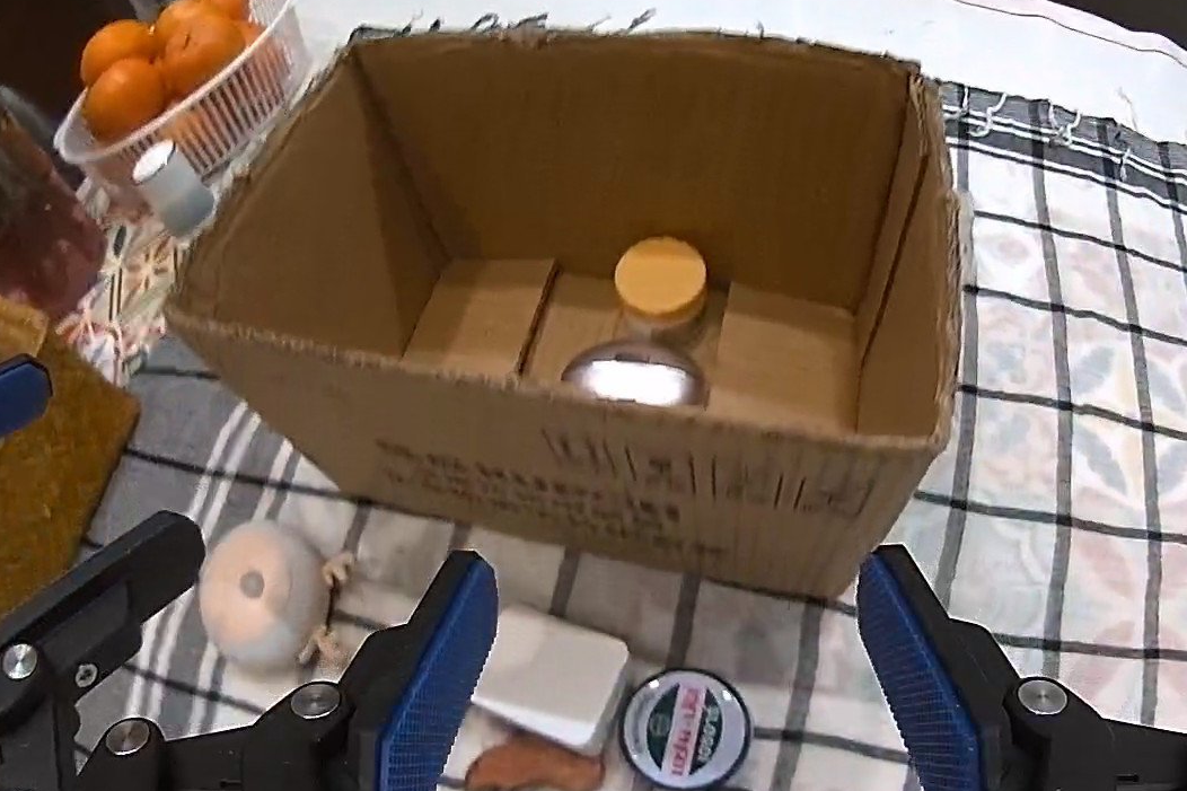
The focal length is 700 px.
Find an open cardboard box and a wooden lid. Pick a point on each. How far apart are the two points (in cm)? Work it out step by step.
Open cardboard box: at (617, 494), depth ≈ 19.9 cm
Wooden lid: at (657, 280), depth ≈ 29.9 cm
Offset in the image plane ≈ 7.7 cm
Depth offset = 29.9 - 19.9 = 10.0 cm
Straight-line distance = √(offset in the image plane² + depth offset²) = √(7.7² + 10.0²) = 12.6 cm
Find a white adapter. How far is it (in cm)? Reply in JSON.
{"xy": [550, 675], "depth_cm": 23.5}
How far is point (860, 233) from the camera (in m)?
0.285
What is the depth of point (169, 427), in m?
0.333
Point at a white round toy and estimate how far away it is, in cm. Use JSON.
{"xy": [256, 601], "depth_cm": 24.8}
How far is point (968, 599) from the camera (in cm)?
26.4
